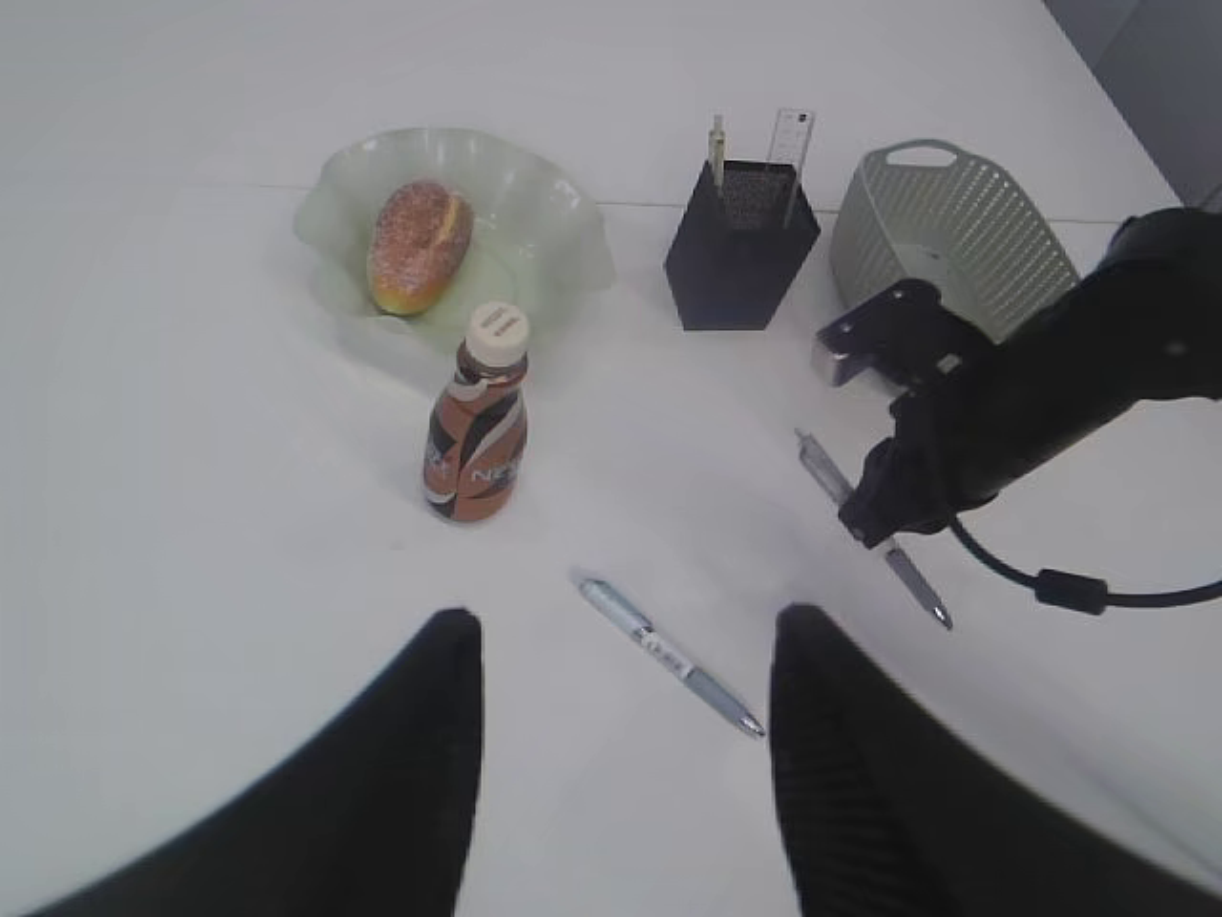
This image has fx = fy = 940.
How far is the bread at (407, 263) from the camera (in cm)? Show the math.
Real span ≈ 9.5 cm
Opposite edges: (384, 310), (444, 190)
Apparent span = √((444 − 384)² + (310 − 190)²) = 134 px
Depth = focal length × real span ÷ apparent span = 940 × 9.5 ÷ 134 = 66.6 cm
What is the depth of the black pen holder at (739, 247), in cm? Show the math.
Real span ≈ 13.0 cm
Opposite edges: (708, 330), (775, 165)
Apparent span = √((775 − 708)² + (330 − 165)²) = 178 px
Depth = focal length × real span ÷ apparent span = 940 × 13.0 ÷ 178 = 68.7 cm
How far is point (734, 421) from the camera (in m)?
0.69
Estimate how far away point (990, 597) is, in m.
0.65
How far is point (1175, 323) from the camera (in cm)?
37.9
